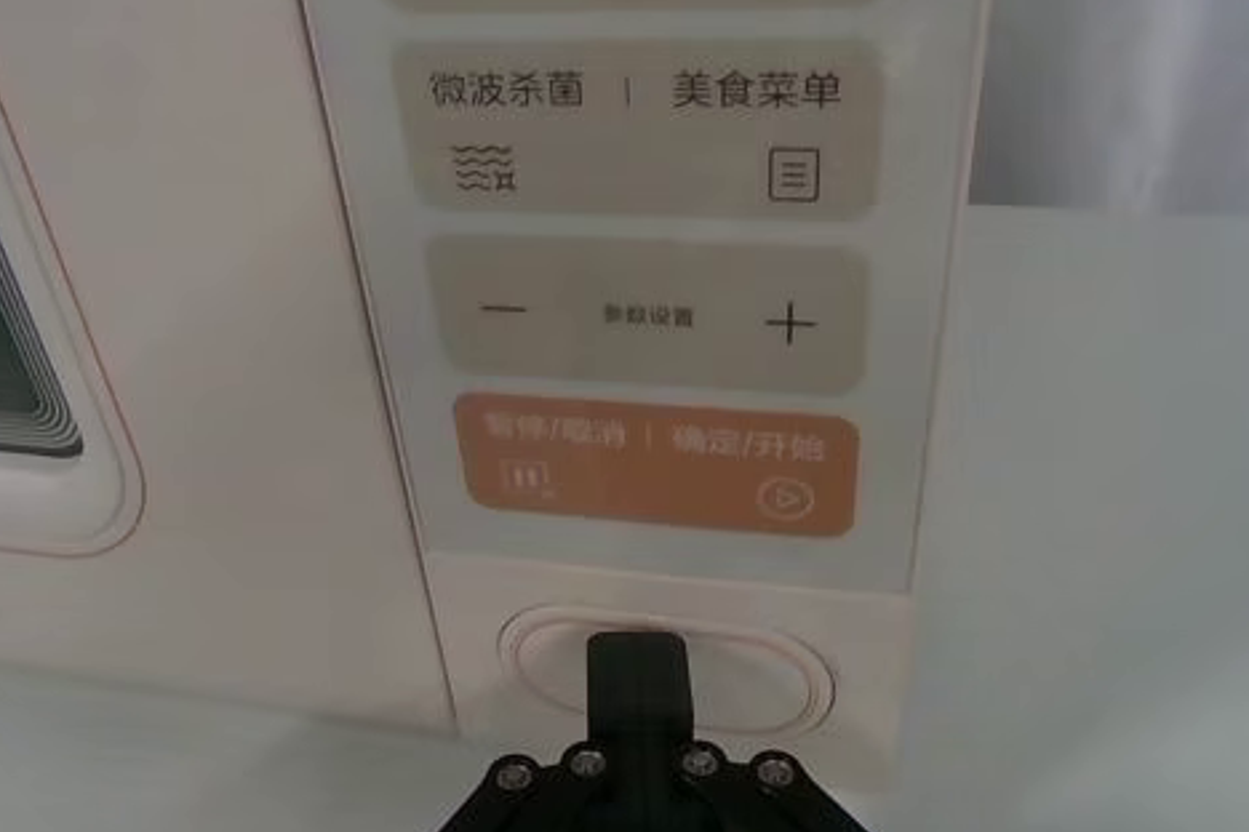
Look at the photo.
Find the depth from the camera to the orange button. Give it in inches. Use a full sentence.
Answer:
The distance between the lens and the orange button is 6.0 inches.
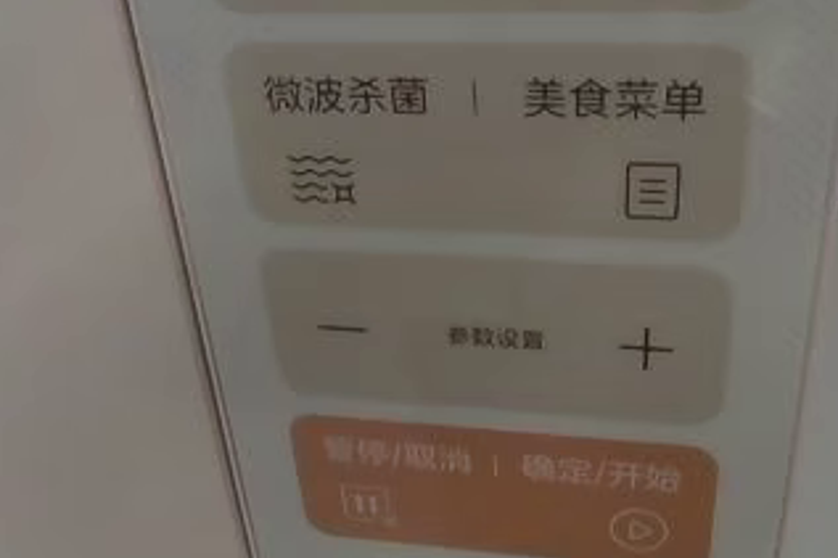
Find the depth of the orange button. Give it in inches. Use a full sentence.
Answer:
The distance between the lens and the orange button is 5.6 inches.
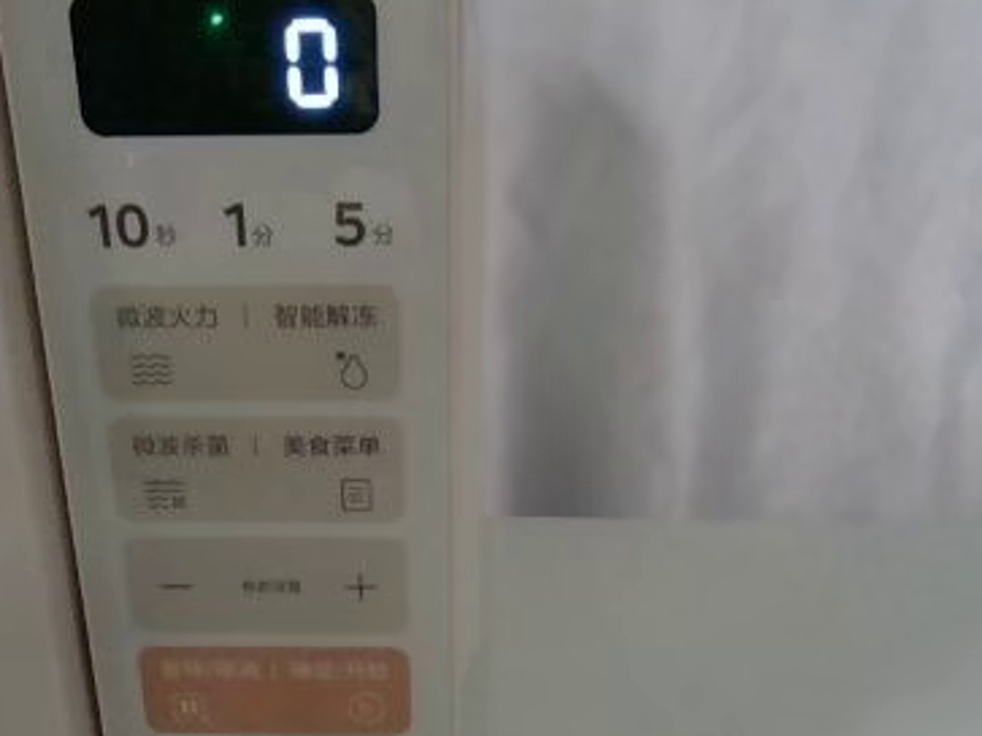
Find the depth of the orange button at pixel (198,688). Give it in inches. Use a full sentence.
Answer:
The distance between the lens and the orange button at pixel (198,688) is 9.2 inches.
